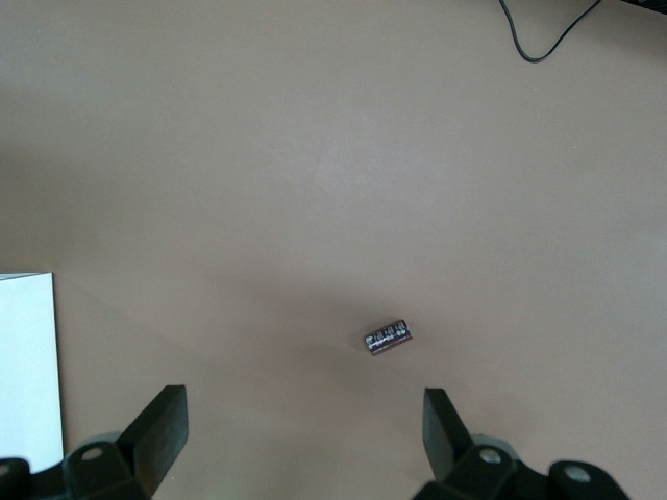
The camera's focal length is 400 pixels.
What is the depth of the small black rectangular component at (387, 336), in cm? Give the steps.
True size ~ 6.0 cm
Edges: (366, 346), (406, 328)
Apparent size = sqrt((406 - 366)**2 + (346 - 328)**2) = 44 px
Depth = focal length * true size / apparent size = 400 * 6.0 / 44 = 54.5 cm
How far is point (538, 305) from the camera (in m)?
0.567
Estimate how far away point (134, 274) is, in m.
0.590
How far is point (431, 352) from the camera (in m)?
0.579
